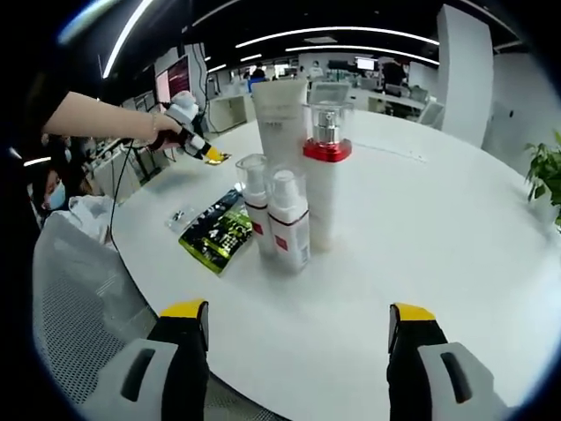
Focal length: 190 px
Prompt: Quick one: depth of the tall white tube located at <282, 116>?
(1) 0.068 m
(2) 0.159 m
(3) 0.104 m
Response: 2

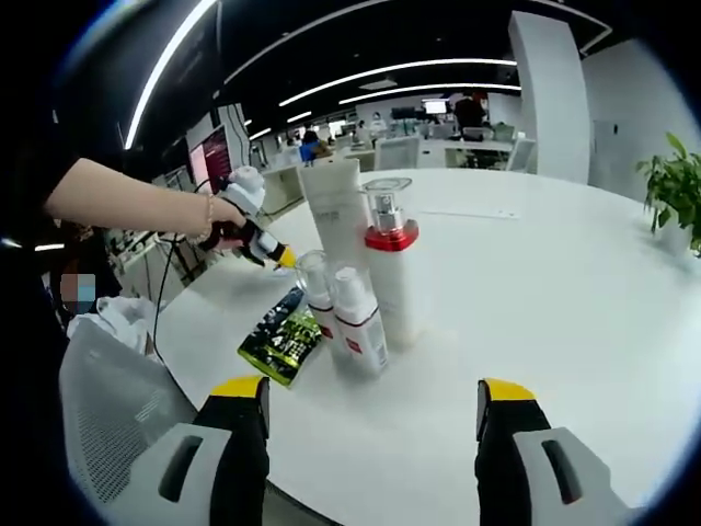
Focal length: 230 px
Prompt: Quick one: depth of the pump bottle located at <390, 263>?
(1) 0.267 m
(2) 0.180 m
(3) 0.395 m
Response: 2

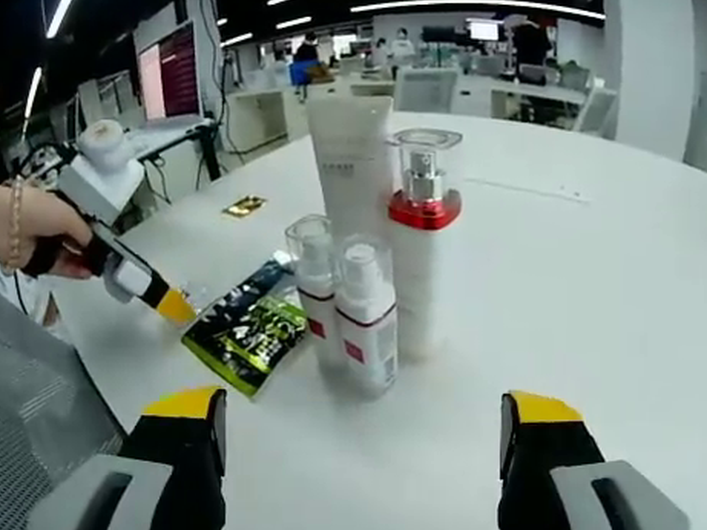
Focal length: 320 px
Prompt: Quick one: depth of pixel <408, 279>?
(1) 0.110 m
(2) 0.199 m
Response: 2

